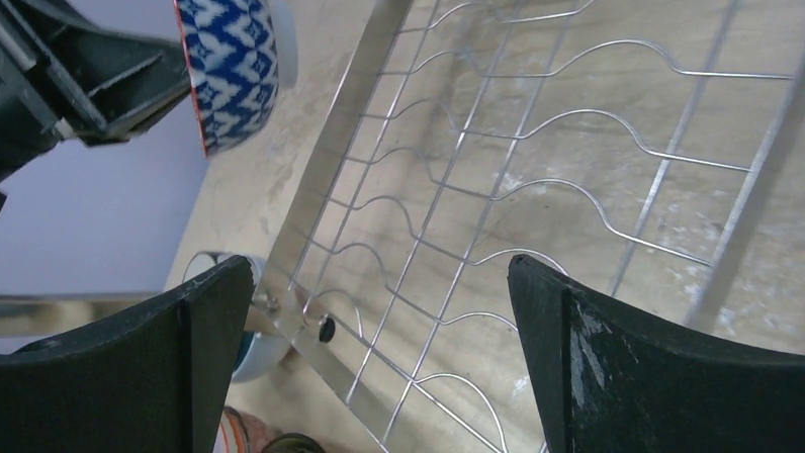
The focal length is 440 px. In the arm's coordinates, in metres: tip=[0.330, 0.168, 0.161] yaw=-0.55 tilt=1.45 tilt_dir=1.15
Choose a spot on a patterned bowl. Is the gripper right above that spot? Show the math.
Patterned bowl: pixel (235, 43)
Spot straight below the gripper: (581, 332)
Offset right in the image ≈ -0.041 m
Offset up in the image ≈ 0.104 m
Image right, in the arm's axes = (cos(yaw), sin(yaw)) = (cos(-0.55), sin(-0.55)) = (0.853, -0.523)
Image up, in the arm's axes = (-sin(yaw), cos(yaw)) = (0.523, 0.853)
Move = offset right × image right + offset up × image up = -0.041 × (0.853, -0.523) + 0.104 × (0.523, 0.853) = (0.019, 0.110) m
Target = tip + move = (0.330, 0.168) + (0.019, 0.110) = (0.349, 0.278) m
Length of the move = √(0.019² + 0.110²) = 0.112 m
Lined up (within 0.02 m)? 0.112 ≥ 0.02, so no
